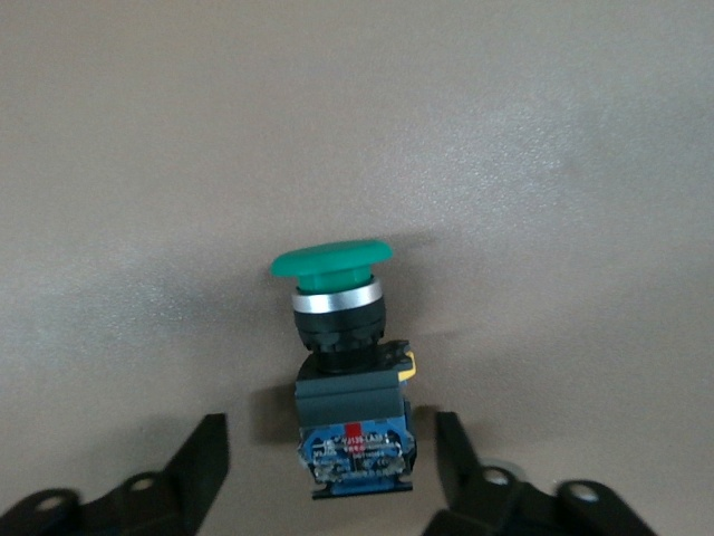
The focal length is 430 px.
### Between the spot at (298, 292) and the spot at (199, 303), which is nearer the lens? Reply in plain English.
It's the spot at (298, 292).

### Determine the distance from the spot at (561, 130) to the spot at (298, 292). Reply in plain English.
About 10.6 centimetres.

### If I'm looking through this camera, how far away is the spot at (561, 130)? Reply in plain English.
Maybe 14.8 centimetres.

